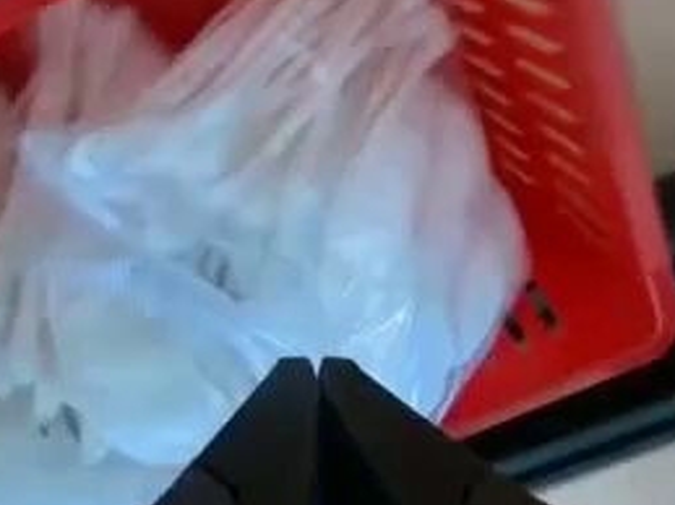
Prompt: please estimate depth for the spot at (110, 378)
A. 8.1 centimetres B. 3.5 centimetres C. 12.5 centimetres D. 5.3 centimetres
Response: C

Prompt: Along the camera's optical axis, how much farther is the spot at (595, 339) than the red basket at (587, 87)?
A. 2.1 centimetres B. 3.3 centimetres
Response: B

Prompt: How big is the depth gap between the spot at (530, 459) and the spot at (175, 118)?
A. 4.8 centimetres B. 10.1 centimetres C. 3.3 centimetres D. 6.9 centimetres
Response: B

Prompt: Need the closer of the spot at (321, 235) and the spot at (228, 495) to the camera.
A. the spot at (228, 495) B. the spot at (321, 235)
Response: A

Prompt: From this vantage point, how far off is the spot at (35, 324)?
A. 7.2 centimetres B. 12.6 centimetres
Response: B

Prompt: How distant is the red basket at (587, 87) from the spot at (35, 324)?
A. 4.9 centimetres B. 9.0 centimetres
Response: B

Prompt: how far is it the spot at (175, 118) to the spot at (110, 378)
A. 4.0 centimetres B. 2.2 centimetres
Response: A

